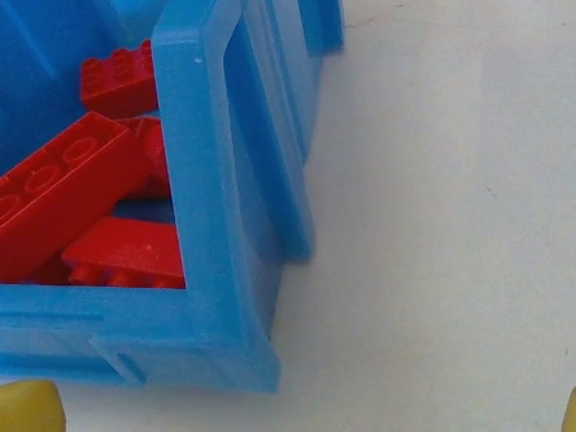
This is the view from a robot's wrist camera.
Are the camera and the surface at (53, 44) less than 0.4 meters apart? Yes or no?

yes

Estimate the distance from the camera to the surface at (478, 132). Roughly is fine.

approximately 0.22 meters

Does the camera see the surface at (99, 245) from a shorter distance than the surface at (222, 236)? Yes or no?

no

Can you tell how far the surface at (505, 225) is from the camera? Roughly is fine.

approximately 0.19 meters

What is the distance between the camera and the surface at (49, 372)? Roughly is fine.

approximately 0.16 meters

